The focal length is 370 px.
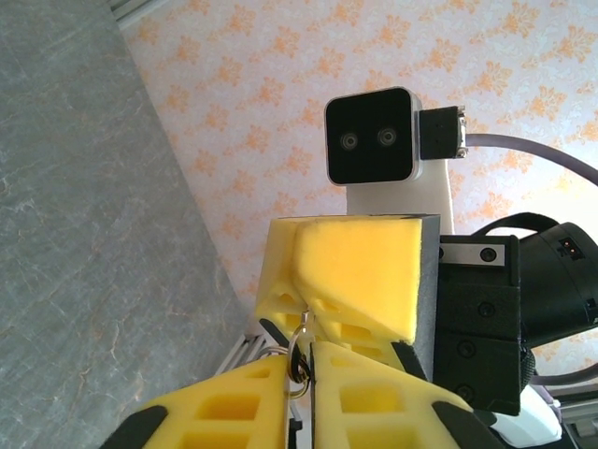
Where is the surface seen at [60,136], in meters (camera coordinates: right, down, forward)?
(-0.303, -0.116, 0.471)

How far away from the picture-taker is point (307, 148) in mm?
713

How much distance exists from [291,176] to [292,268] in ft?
2.136

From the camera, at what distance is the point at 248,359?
72.2 cm

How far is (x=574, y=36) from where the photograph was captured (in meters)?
0.591

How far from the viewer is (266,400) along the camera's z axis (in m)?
0.066

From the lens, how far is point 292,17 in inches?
26.49

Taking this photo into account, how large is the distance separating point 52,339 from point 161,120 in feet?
1.706

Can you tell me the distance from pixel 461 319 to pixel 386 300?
0.063 meters

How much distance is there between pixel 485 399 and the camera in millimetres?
125

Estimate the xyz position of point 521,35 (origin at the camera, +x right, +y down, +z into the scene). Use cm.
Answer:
(37.8, -31.6, 60.4)

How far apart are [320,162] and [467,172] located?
27.0cm

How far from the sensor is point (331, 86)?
26.87 inches

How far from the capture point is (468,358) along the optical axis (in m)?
0.132

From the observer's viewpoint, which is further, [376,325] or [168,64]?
[168,64]

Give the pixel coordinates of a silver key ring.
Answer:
[297, 366]

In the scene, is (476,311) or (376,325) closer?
(376,325)

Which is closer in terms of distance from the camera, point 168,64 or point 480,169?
point 480,169
